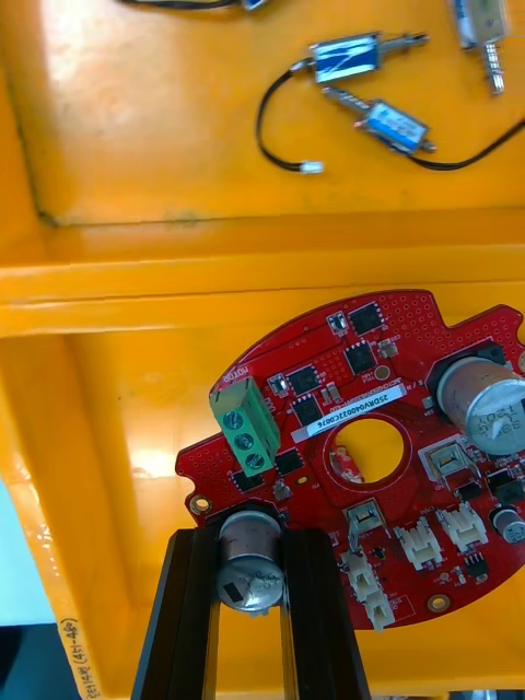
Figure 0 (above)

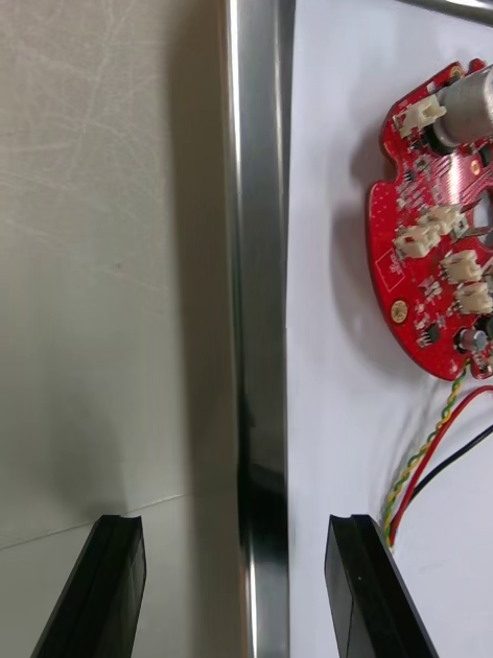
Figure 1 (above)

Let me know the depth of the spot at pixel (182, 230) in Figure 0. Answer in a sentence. Along the camera's viewing axis, the spot at pixel (182, 230) in Figure 0 is 213 mm out.
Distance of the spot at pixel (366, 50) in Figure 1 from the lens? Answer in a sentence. Measured from the camera, the spot at pixel (366, 50) in Figure 1 is 112 mm away.
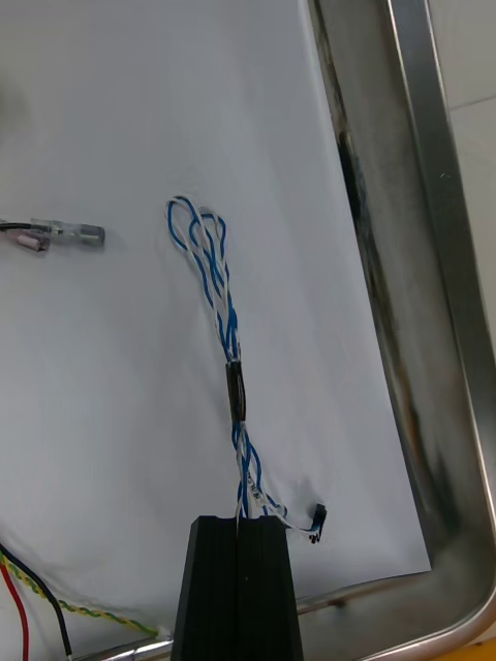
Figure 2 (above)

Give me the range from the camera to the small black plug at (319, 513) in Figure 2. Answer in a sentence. Relative to the camera, the small black plug at (319, 513) in Figure 2 sits at a depth of 167 mm.
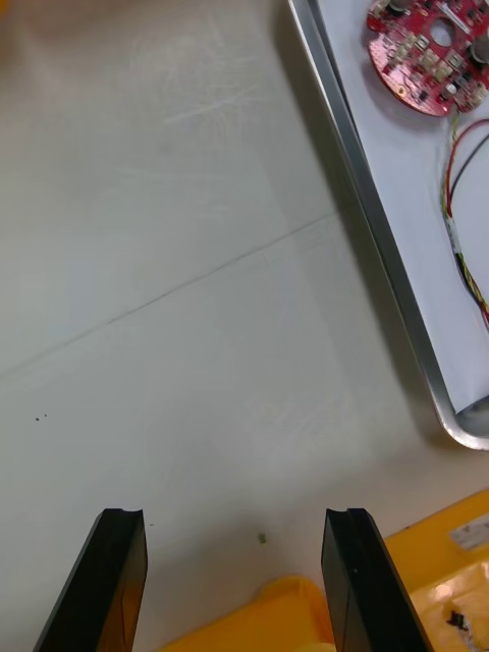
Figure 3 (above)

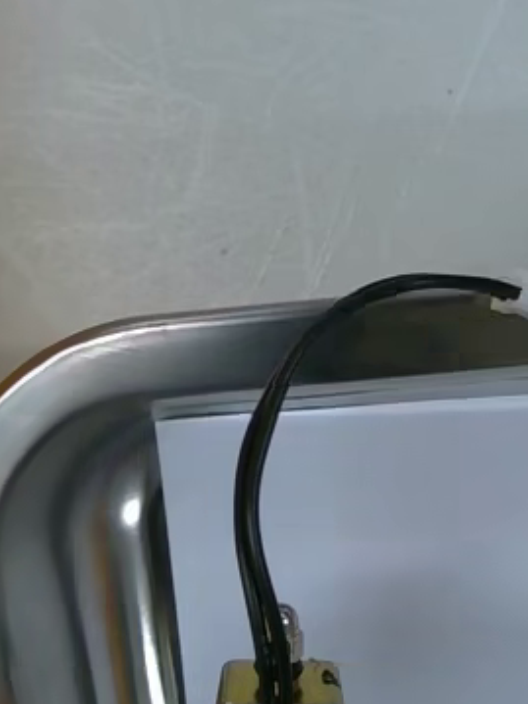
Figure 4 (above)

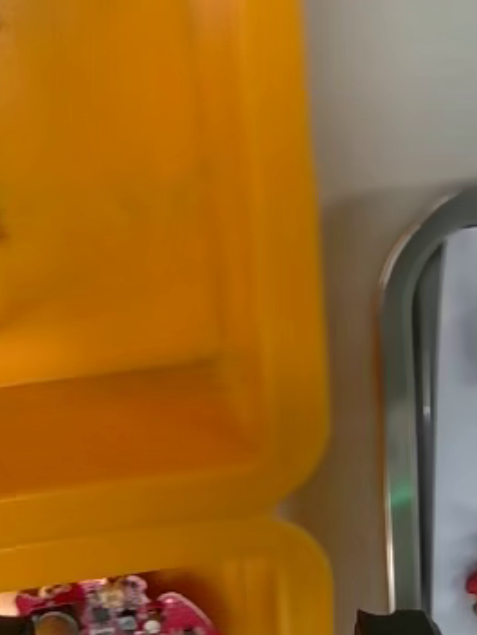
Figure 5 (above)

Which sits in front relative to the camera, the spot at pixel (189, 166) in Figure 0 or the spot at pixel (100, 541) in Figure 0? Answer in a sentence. Looking at the spot at pixel (189, 166) in Figure 0 and the spot at pixel (100, 541) in Figure 0, the camera sits closer to the spot at pixel (189, 166) in Figure 0.
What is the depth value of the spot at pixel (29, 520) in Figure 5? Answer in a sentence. Along the camera's viewing axis, the spot at pixel (29, 520) in Figure 5 is 190 mm out.
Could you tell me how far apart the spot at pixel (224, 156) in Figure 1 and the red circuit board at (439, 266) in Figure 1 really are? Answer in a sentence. Measured point to point, the spot at pixel (224, 156) in Figure 1 and the red circuit board at (439, 266) in Figure 1 are 70 mm apart.
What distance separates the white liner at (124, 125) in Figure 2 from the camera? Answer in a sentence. Measured from the camera, the white liner at (124, 125) in Figure 2 is 132 mm away.
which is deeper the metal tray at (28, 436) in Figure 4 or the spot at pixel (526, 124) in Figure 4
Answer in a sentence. Between the metal tray at (28, 436) in Figure 4 and the spot at pixel (526, 124) in Figure 4, the greater distance from the camera belongs to the spot at pixel (526, 124) in Figure 4.
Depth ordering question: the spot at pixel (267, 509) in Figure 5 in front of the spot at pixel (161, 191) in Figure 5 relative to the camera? Yep
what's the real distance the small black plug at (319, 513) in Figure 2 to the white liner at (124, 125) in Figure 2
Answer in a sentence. Taking depth into account, the small black plug at (319, 513) in Figure 2 and the white liner at (124, 125) in Figure 2 are 163 mm apart.
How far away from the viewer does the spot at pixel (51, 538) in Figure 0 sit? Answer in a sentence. The depth of the spot at pixel (51, 538) in Figure 0 is 230 mm.
